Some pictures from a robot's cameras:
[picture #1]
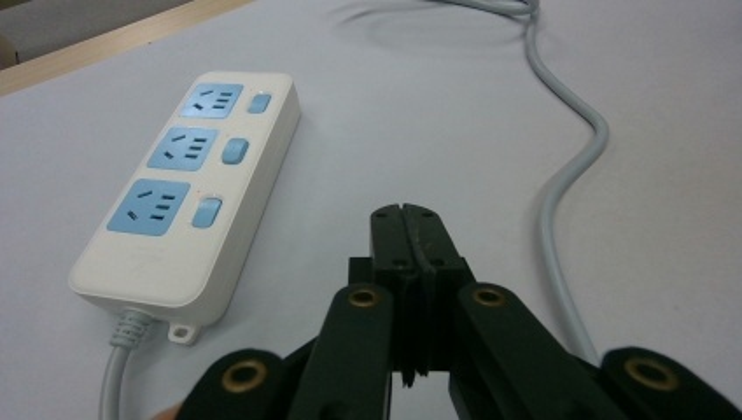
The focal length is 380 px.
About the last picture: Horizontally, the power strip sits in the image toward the left.
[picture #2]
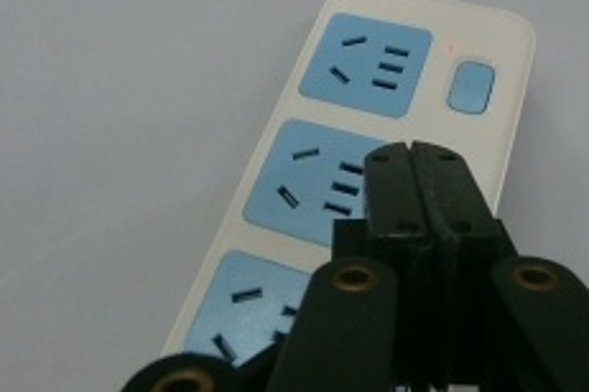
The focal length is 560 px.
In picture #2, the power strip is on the right.
